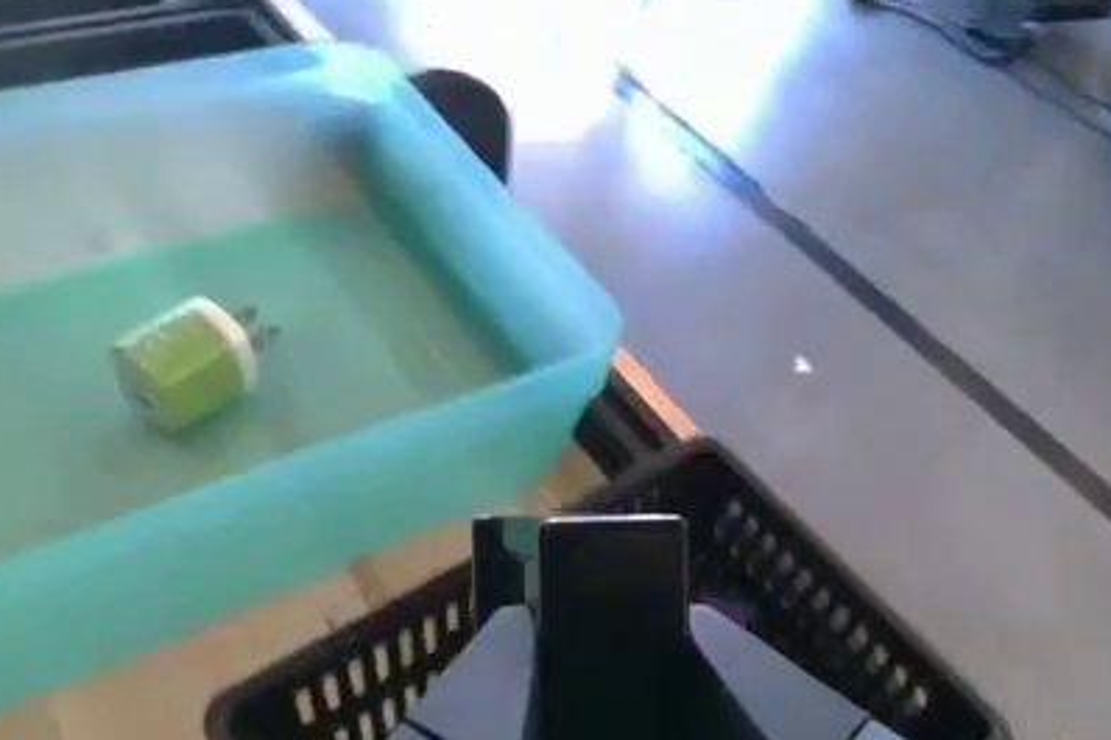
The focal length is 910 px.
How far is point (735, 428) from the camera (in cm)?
134.7
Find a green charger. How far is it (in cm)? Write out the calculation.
Position in the image: (191, 361)
Edge pixels: (173, 307), (225, 409)
Size in pixels = √((225 - 173)² + (409 - 307)²) = 114 px
True size ≈ 3.6 cm
Distance = focal length · true size / size in pixels = 910 · 3.6 / 114 = 28.7 cm
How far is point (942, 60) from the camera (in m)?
2.218
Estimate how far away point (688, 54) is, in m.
2.046
